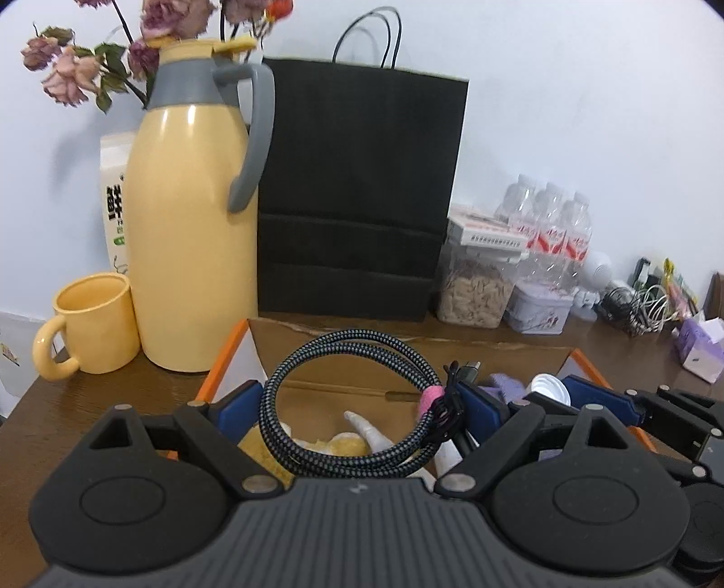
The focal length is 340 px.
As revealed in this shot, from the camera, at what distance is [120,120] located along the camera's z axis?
1.302 ft

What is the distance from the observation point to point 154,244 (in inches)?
9.80

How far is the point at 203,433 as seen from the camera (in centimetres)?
7.7

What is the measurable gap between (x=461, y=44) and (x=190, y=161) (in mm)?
447

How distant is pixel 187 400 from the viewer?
273 mm

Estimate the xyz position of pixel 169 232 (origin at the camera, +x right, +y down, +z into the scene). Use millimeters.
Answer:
(-159, -59, 247)

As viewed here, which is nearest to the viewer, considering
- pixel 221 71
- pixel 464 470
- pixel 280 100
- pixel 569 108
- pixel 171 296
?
pixel 464 470

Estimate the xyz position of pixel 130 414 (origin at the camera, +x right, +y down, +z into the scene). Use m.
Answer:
(-0.067, 0.033, 0.078)

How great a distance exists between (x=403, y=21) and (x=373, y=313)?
452 mm

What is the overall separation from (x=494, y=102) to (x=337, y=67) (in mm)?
271

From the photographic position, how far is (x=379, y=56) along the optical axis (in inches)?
15.96

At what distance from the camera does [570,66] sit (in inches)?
15.90

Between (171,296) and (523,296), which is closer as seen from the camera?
(171,296)

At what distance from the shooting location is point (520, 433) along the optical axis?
0.08 meters

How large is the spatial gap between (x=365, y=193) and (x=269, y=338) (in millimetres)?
214

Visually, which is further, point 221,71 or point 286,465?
point 221,71

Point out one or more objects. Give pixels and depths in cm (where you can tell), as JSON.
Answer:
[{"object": "black paper bag", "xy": [357, 194], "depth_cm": 39.6}, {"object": "open cardboard box", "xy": [483, 353], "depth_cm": 29.8}, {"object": "coiled braided cable", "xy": [350, 405]}, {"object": "yellow mug", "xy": [91, 326], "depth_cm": 24.9}, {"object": "yellow thermos", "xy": [195, 225], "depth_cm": 25.2}]

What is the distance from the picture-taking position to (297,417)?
0.918 ft
